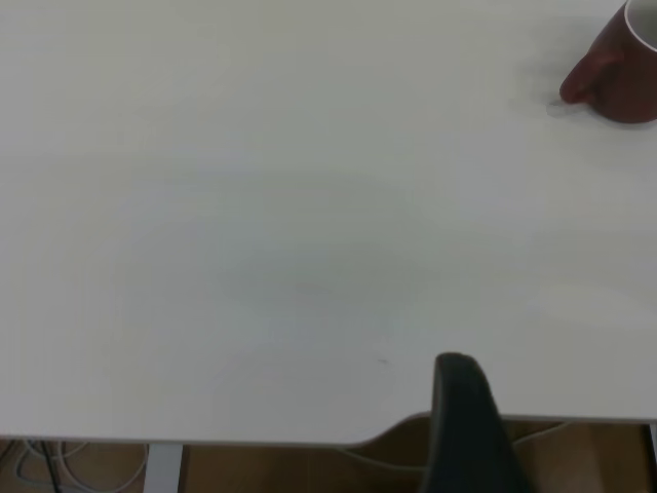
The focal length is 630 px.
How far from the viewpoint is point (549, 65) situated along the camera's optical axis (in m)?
0.625

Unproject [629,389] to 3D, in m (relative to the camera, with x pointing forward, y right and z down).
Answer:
(0.484, 0.224, 0.104)

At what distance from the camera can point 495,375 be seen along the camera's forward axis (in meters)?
0.482

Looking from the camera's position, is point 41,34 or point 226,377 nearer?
point 226,377

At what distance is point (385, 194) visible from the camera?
54.7 centimetres

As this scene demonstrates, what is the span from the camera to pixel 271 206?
533 mm

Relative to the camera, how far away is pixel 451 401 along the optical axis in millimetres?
104

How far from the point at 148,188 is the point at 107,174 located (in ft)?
0.123

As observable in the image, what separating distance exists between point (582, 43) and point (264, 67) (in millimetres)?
321

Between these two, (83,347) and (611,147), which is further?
(611,147)

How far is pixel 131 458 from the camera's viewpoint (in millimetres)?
1181

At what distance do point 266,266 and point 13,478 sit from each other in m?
0.939

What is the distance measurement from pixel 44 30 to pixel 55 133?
12.2 centimetres

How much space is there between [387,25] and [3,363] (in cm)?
45.9

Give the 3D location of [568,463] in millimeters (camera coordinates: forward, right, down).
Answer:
(1204, 441, 398)

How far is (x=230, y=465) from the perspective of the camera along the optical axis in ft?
3.792

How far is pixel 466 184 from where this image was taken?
55.7 centimetres

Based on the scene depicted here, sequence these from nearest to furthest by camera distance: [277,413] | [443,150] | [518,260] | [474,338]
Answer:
1. [277,413]
2. [474,338]
3. [518,260]
4. [443,150]

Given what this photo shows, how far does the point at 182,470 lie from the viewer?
1.147 metres

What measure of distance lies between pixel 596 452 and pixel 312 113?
0.968 metres

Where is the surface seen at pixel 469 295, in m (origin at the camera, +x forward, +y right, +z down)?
(0.510, 0.109, 0.033)

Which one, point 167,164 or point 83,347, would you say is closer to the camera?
point 83,347

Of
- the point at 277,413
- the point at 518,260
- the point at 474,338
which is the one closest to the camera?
the point at 277,413
